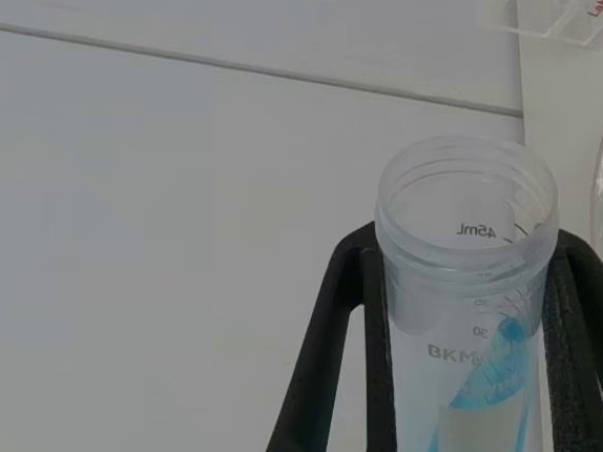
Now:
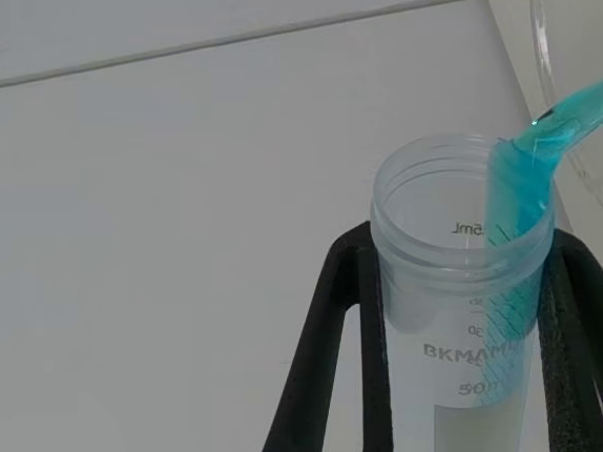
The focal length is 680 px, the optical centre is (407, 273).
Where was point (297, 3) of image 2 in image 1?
[355, 65]
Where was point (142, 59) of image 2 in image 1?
[197, 63]
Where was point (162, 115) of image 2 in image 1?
[197, 119]
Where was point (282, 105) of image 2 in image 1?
[311, 149]
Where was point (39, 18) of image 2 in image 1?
out of view
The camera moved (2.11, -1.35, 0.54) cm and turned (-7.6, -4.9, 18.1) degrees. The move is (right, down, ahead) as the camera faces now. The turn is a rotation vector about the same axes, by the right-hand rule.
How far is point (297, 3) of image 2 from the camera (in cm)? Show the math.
In image 1: (355, 65)
Lens distortion: small
Without the rotation = (355, 65) rotated by (7.6, 4.9, -18.1) degrees = (332, -16)
Disparity in x = 332 - 297 = 35 px
Pixels from centre = 332 - 407 = -75 px
Depth = (focal length * move right - pixels from centre * move ahead) / disparity = (680 * 2.11 - (-75) * 0.54) / 35 = (1434.8 - (-40.5)) / 35 = 1475.3 / 35 = 42.2 cm
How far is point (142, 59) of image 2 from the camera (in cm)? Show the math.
In image 1: (197, 63)
Lens distortion: small
Without the rotation = (197, 63) rotated by (7.6, 4.9, -18.1) degrees = (181, 38)
Disparity in x = 181 - 142 = 39 px
Pixels from centre = 181 - 407 = -226 px
Depth = (focal length * move right - pixels from centre * move ahead) / disparity = (680 * 2.11 - (-226) * 0.54) / 39 = (1434.8 - (-122.04)) / 39 = 1556.84 / 39 = 39.9 cm
